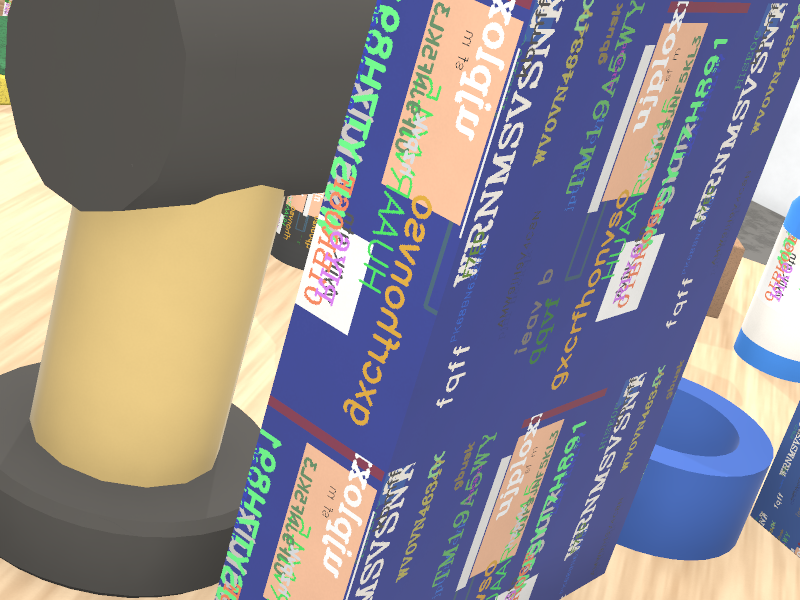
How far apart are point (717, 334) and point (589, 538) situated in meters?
0.393

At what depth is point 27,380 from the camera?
0.614 meters

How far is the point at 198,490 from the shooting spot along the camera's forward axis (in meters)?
0.573

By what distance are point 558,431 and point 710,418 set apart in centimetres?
22.7

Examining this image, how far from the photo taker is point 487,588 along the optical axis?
1.864 ft

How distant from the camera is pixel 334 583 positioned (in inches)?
19.00

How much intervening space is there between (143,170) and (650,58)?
17.0cm

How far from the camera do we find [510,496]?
0.545 m

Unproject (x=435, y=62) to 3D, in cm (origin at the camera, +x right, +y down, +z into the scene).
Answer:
(1.0, -6.9, 42.6)

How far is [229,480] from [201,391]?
48 millimetres

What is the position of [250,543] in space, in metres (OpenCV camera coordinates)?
(-0.052, 0.084, 0.504)

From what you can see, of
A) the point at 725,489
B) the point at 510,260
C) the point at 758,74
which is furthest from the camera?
the point at 725,489

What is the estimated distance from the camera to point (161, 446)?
559 millimetres

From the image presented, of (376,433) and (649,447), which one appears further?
(649,447)

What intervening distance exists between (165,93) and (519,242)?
0.124m

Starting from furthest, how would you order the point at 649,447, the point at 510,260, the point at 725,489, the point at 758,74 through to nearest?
the point at 725,489 → the point at 649,447 → the point at 758,74 → the point at 510,260

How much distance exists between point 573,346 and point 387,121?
0.130m

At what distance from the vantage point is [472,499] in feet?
1.706

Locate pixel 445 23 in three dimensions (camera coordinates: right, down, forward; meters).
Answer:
(0.013, -0.080, 0.422)

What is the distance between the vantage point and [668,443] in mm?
773

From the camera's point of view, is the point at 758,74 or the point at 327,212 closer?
the point at 327,212

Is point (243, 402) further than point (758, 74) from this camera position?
Yes

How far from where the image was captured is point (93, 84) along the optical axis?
496 mm
